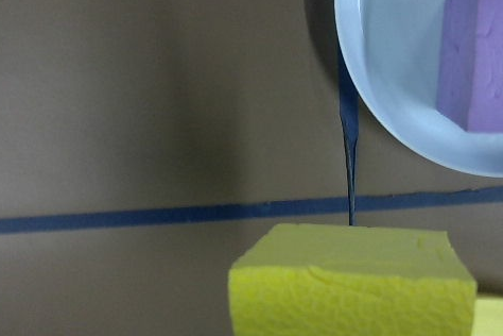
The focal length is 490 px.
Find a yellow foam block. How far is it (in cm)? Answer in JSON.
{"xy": [353, 317], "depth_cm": 12.8}
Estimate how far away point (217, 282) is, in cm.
30.0
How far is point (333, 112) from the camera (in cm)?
27.3
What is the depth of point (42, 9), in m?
0.26
